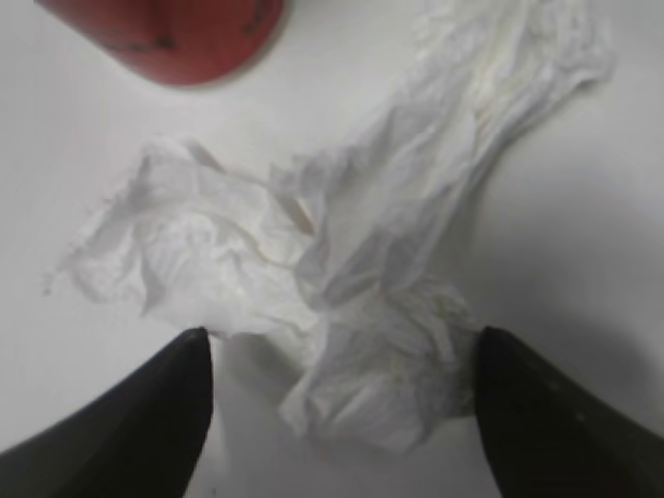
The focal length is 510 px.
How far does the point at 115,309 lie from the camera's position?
133 mm

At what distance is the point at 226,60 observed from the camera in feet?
0.428

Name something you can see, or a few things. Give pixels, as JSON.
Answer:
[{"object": "waste paper", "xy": [342, 260]}]

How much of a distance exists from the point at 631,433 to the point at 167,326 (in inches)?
4.03

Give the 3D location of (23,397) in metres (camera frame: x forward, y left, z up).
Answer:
(0.135, 0.082, -0.043)

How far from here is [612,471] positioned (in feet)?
0.217

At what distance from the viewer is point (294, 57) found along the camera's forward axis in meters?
0.133

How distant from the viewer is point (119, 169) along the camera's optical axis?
137 millimetres

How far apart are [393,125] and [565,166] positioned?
0.042 meters

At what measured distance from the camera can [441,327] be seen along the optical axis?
0.379 ft

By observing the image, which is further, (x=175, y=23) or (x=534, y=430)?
(x=175, y=23)

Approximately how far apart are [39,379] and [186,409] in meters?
0.057

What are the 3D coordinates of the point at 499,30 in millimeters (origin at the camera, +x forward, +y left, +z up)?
(121, -39, 48)

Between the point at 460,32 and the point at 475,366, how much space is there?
0.079m

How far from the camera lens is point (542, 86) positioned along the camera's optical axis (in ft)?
0.391

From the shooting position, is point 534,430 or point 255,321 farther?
point 255,321

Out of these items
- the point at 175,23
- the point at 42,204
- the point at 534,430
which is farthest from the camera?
the point at 42,204

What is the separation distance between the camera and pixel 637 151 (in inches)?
4.67
